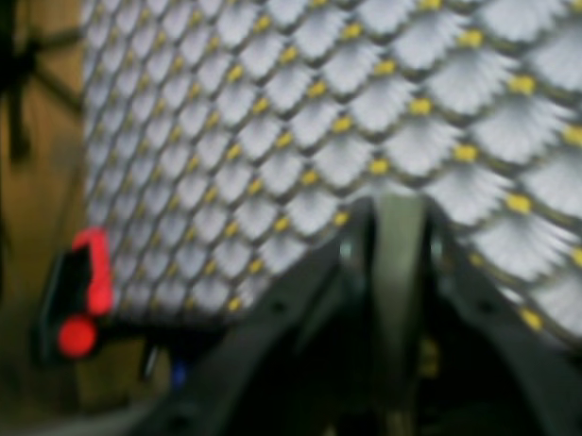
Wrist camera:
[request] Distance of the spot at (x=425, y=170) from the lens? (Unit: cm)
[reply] 19.0
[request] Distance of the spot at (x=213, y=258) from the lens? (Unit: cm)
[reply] 29.3
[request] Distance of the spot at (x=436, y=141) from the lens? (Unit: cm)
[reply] 18.6
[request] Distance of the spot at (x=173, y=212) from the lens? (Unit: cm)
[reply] 33.1
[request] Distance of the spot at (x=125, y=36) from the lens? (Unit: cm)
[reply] 39.2
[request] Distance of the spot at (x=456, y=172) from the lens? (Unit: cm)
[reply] 17.9
